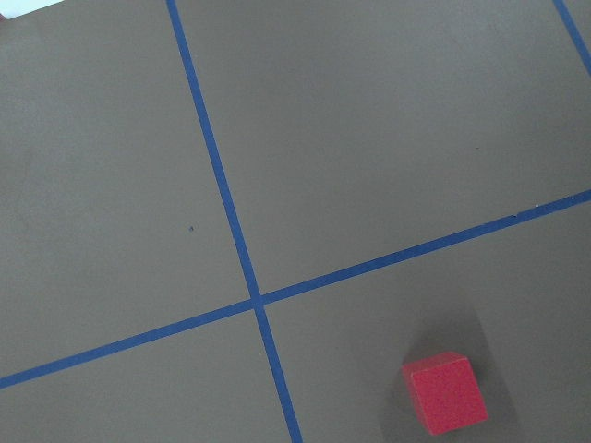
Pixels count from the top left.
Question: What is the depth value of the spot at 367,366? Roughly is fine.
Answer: Its depth is about 41 cm.

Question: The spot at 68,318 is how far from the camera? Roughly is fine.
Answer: 44 cm.

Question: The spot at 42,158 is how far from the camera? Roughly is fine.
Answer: I'd estimate 47 cm.

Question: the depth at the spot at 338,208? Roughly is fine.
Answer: The depth is 44 cm.

